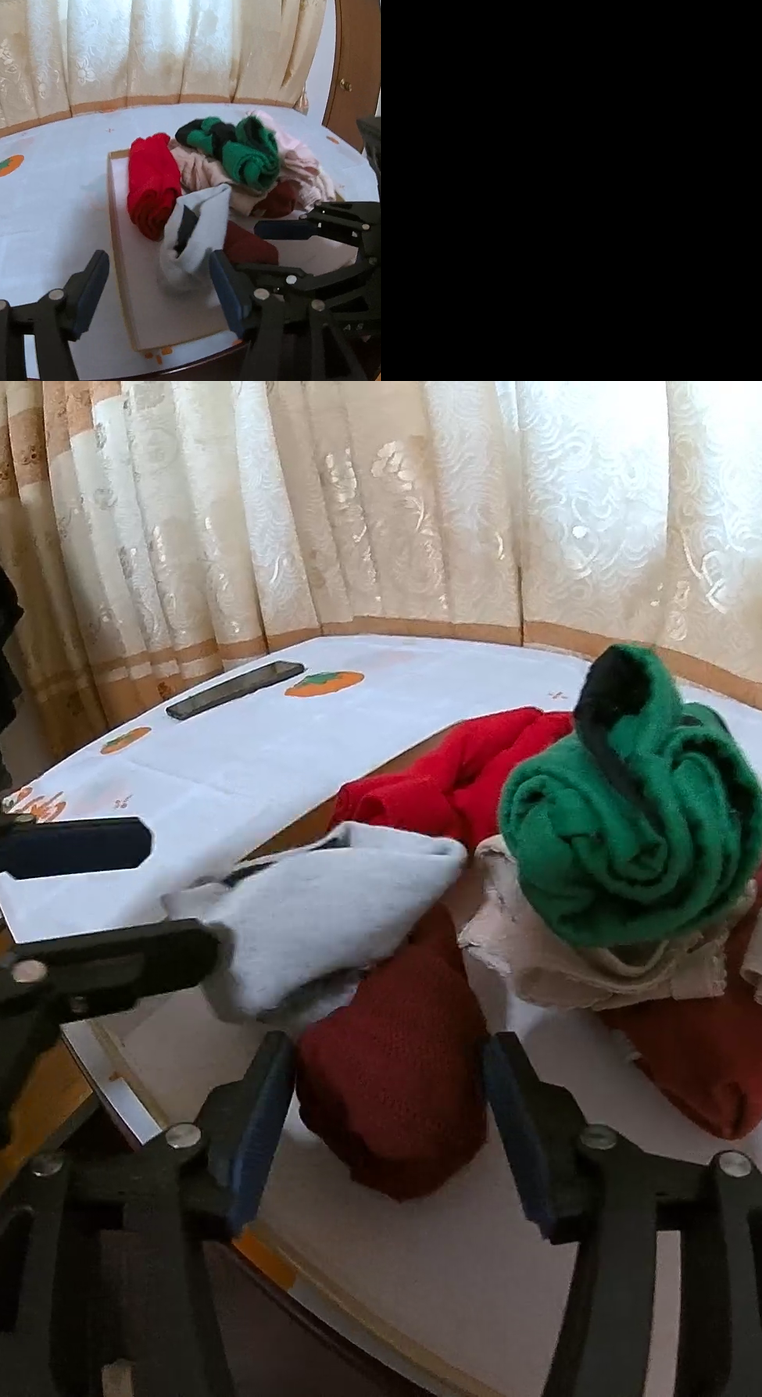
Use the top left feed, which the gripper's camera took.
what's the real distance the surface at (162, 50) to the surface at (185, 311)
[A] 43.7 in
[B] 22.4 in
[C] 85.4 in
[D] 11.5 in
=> B
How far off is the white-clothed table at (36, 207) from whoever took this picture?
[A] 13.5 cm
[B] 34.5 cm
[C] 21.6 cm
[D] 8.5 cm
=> C
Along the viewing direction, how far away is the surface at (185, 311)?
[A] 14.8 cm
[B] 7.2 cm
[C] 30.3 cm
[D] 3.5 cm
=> A
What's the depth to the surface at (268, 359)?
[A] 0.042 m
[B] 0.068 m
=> A
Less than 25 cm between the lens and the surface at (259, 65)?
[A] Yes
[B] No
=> B
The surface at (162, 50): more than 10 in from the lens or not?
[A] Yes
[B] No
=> A
